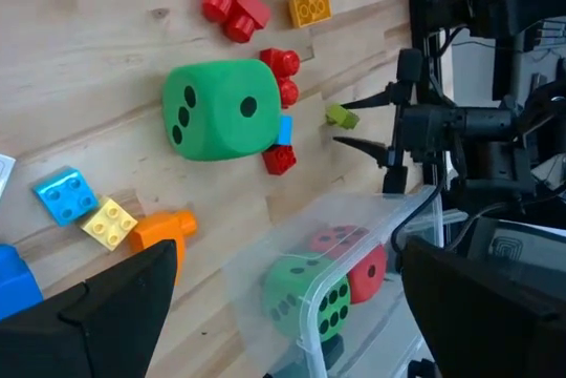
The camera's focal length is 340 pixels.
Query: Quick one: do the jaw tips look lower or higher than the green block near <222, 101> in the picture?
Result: The jaw tips are lower in the picture.
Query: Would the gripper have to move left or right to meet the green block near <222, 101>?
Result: Left, as far as I can tell.
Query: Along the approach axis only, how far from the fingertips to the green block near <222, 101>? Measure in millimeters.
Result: Looks like 174 mm.
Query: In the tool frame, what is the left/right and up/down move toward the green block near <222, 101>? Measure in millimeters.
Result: Go 37 mm to the left and 32 mm up.
